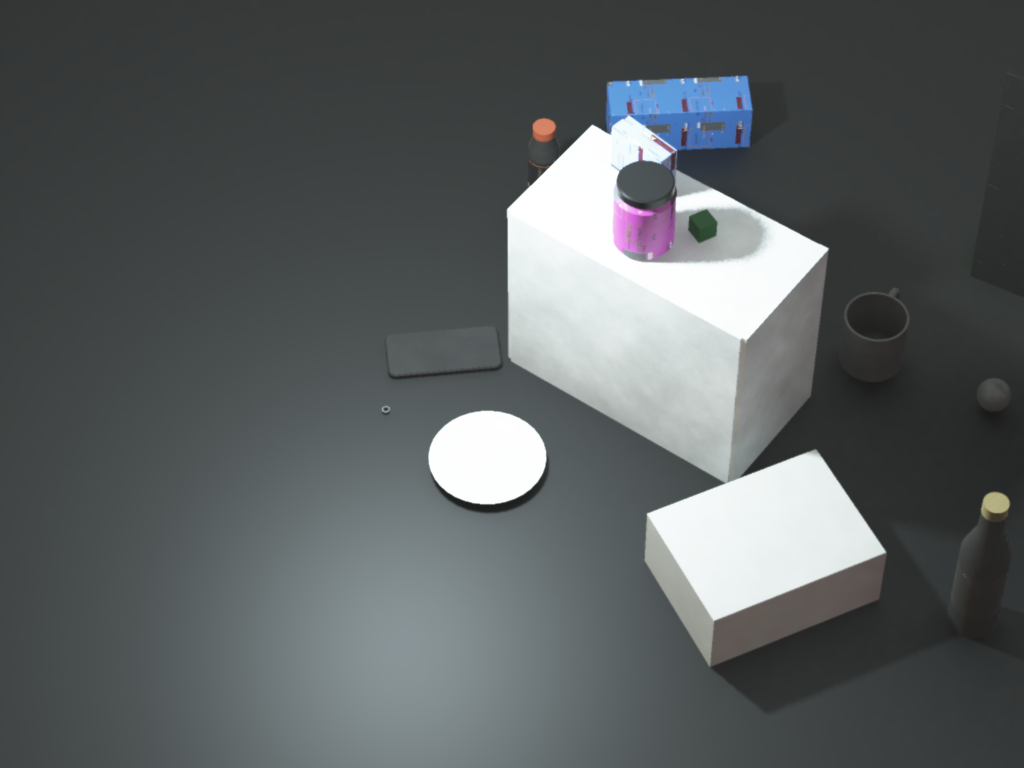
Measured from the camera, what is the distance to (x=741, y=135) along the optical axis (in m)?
3.963

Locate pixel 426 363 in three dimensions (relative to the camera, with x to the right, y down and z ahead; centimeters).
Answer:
(-11.0, -2.6, 372.8)

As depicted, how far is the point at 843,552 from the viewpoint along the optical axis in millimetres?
3426

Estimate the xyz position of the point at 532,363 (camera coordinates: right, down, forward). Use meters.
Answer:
(0.026, -0.026, 3.713)

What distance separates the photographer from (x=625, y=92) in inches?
155.37

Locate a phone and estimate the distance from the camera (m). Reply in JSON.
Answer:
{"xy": [443, 352], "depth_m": 3.740}

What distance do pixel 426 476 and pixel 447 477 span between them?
0.031 meters

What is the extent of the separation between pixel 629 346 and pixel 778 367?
18.4 centimetres

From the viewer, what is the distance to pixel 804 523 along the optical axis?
11.331 ft

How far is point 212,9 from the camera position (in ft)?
13.647

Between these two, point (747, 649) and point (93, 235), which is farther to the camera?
point (93, 235)

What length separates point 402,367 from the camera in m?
3.724

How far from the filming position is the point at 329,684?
3.427 metres

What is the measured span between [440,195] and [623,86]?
29.3 cm

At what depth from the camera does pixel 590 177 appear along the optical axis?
3562 mm

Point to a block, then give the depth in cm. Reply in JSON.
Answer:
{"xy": [702, 226], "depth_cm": 347.6}

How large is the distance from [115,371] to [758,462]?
32.89 inches

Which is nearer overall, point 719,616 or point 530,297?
point 719,616
